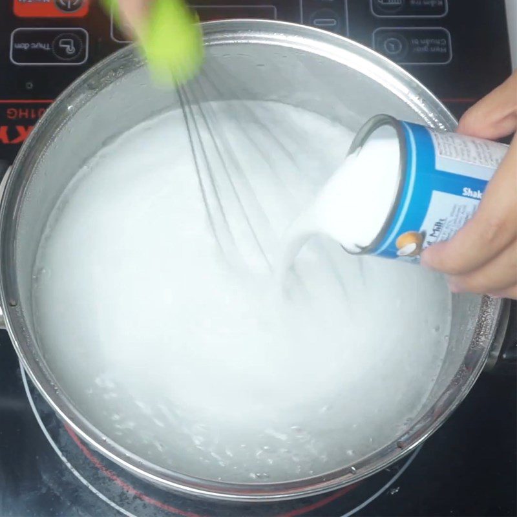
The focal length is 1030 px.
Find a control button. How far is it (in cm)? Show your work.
Location: (414, 44)
Endpoints: (372, 41), (452, 48)
Size in pixels = √((452 − 372)² + (48 − 41)²) = 80 px
Physical size ≈ 5.0 cm
Depth = focal length × physical size ÷ size in pixels = 1030 × 5.0 ÷ 80 = 64.4 cm
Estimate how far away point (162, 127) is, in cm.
66.8
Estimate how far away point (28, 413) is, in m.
0.587
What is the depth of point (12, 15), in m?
0.636
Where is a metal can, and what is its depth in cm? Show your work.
Location: (430, 185)
Endpoints: (393, 257), (457, 133)
Size in pixels = √((457 − 393)² + (257 − 133)²) = 140 px
Physical size ≈ 6.8 cm
Depth = focal length × physical size ÷ size in pixels = 1030 × 6.8 ÷ 140 = 50.0 cm
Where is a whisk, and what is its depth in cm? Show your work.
Location: (242, 170)
Endpoints: (205, 62), (302, 287)
Size in pixels = √((302 − 205)² + (287 − 62)²) = 245 px
Physical size ≈ 15.6 cm
Depth = focal length × physical size ÷ size in pixels = 1030 × 15.6 ÷ 245 = 65.6 cm
